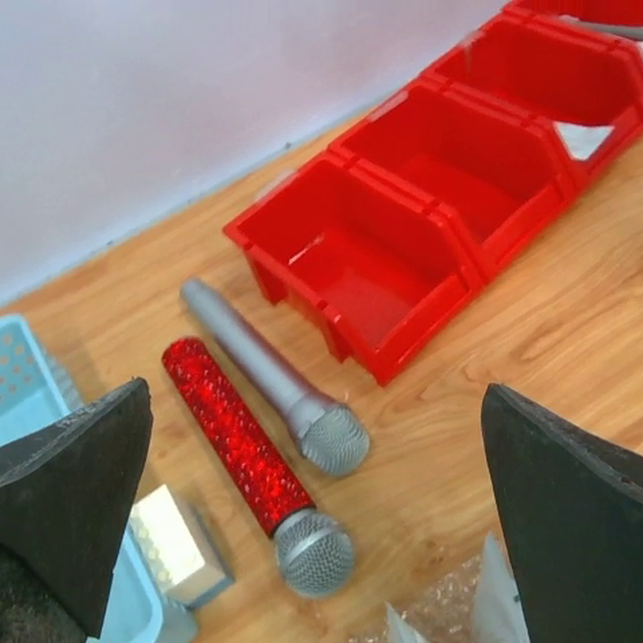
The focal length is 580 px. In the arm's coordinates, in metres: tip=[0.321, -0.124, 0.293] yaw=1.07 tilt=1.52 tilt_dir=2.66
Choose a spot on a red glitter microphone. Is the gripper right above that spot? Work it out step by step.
Red glitter microphone: at (308, 535)
Spot straight below the gripper: (415, 601)
Offset right in the picture ≈ -0.060 m
Offset up in the picture ≈ 0.032 m
Picture right, in the arm's axes = (cos(yaw), sin(yaw)) = (cos(1.07), sin(1.07)) = (0.480, 0.877)
Picture up, in the arm's axes = (-sin(yaw), cos(yaw)) = (-0.877, 0.480)
Move = offset right · picture right + offset up · picture up = -0.060 · (0.480, 0.877) + 0.032 · (-0.877, 0.480) = (-0.057, -0.037) m
New position = tip + move = (0.321, -0.124) + (-0.057, -0.037) = (0.264, -0.161) m
Distance to move = √((-0.057)² + (-0.037)²) = 0.068 m
Lined up (within 0.02 m)? 0.068 ≥ 0.02, so no
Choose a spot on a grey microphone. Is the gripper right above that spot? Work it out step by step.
Grey microphone: at (324, 427)
Spot straight below the gripper: (415, 601)
Offset right in the picture ≈ -0.050 m
Offset up in the picture ≈ 0.105 m
Picture right, in the arm's axes = (cos(yaw), sin(yaw)) = (cos(1.07), sin(1.07)) = (0.480, 0.877)
Picture up, in the arm's axes = (-sin(yaw), cos(yaw)) = (-0.877, 0.480)
Move = offset right · picture right + offset up · picture up = -0.050 · (0.480, 0.877) + 0.105 · (-0.877, 0.480) = (-0.116, 0.007) m
New position = tip + move = (0.321, -0.124) + (-0.116, 0.007) = (0.205, -0.117) m
Distance to move = √((-0.116)² + 0.007²) = 0.116 m
Lined up (within 0.02 m)? 0.116 ≥ 0.02, so no
